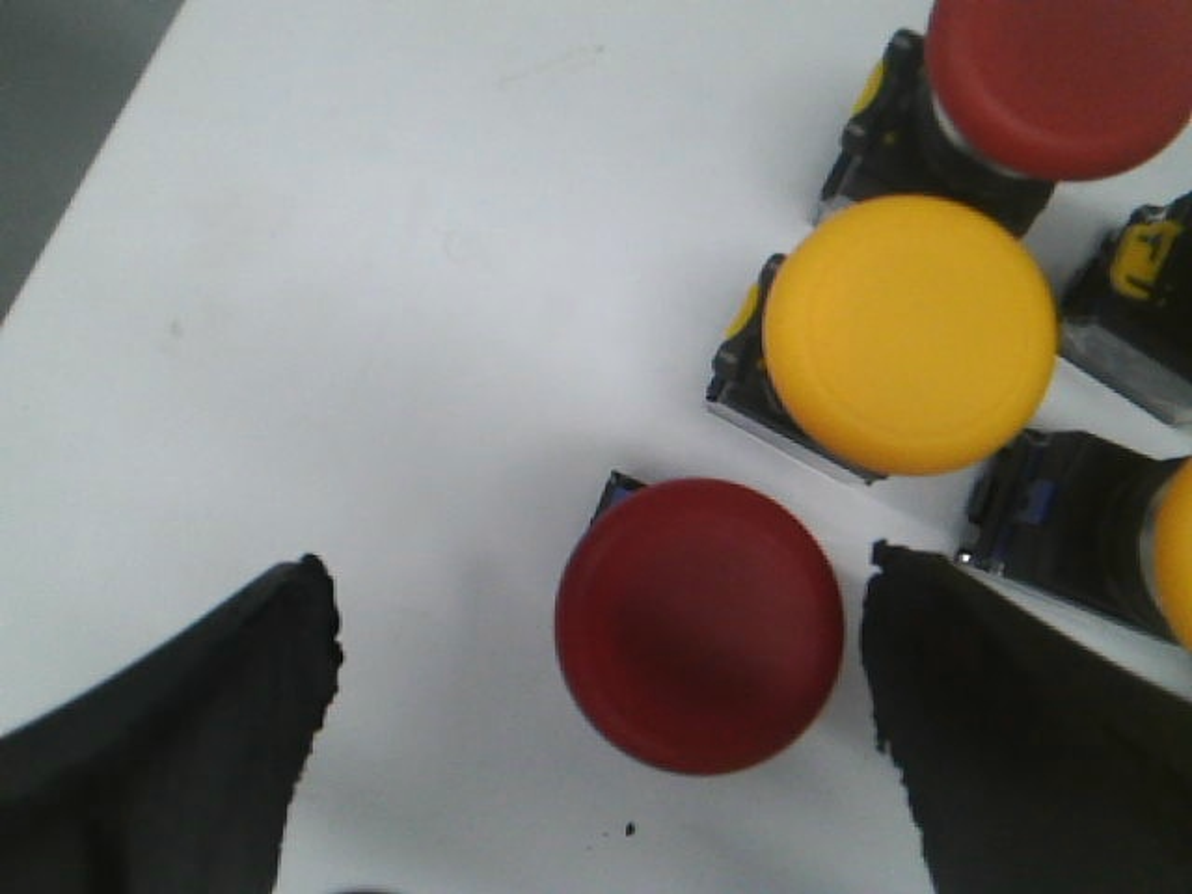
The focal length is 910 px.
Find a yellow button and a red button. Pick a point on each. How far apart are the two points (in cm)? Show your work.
Yellow button: at (907, 326), depth: about 12.2 cm
Red button: at (701, 615), depth: about 12.0 cm
Gap across the image: about 4.7 cm
Depth gap = 12.2 - 12.0 = 0.2 cm
Total distance = sqrt(gap across the image^2 + depth gap^2) = sqrt(4.7^2 + 0.2^2) = 4.7 cm
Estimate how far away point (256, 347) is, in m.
0.200
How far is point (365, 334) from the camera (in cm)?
20.0
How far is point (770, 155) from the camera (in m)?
0.201
